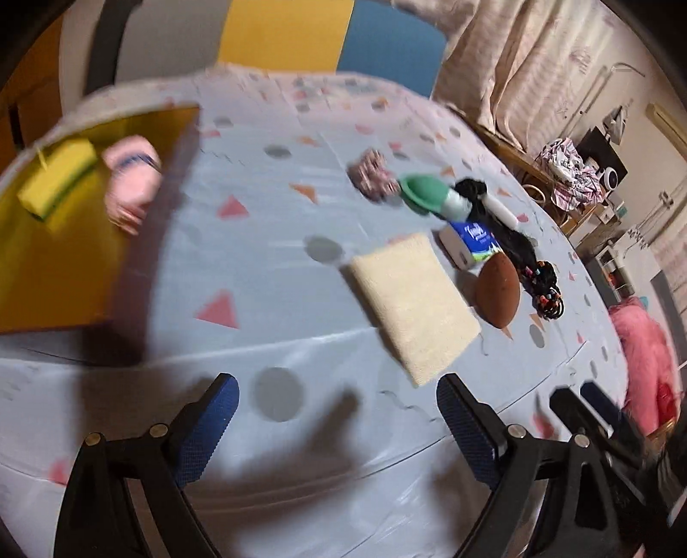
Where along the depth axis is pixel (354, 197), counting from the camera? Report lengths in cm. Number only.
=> 26.1
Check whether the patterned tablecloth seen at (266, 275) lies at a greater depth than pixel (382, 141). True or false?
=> false
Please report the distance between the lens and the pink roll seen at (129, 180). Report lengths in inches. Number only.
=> 5.5
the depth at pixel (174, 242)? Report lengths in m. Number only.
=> 0.170
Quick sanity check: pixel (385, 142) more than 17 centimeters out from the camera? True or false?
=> true
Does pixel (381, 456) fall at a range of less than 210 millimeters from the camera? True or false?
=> true
